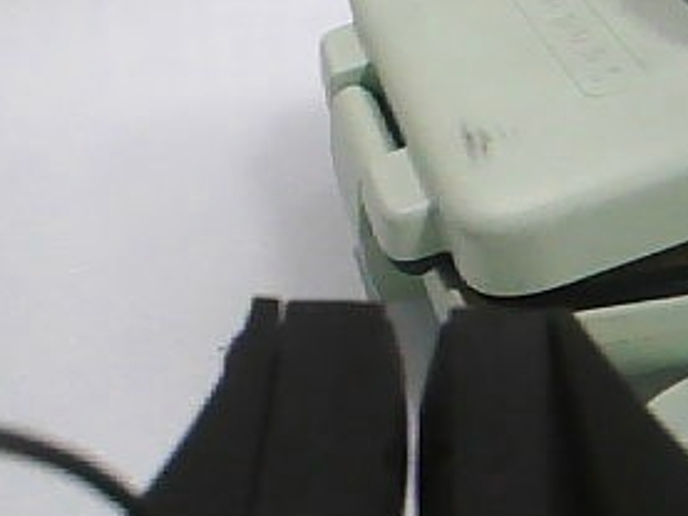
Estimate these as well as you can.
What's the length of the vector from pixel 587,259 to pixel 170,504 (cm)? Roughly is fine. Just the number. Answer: 35
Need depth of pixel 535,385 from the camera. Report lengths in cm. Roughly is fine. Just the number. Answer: 10
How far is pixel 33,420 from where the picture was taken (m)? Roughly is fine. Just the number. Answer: 0.50
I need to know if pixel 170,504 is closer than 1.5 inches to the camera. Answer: nope
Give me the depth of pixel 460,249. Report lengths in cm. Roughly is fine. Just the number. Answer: 43
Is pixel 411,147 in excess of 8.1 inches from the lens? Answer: yep
